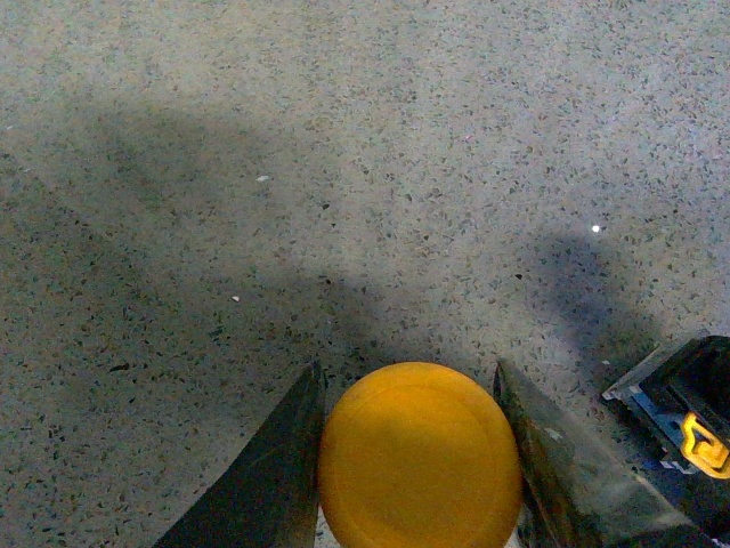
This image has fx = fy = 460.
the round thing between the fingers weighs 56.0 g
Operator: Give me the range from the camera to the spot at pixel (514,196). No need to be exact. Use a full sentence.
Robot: The z-distance from the camera to the spot at pixel (514,196) is 185 mm.
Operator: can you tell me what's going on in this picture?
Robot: a gripper has a round orange thing between its two fingers above a speckled grey surface, with a dark object with a yellow piece off to the right.
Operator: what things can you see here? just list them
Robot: orange round object, gripper fingers, speckled surface, dark object with a yellow part
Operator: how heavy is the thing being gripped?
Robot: 56.0 g
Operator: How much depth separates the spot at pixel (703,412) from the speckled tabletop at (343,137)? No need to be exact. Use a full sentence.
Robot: The extra depth of the speckled tabletop at (343,137) over the spot at pixel (703,412) is 81 mm.
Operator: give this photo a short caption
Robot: gripper holding a round orange object
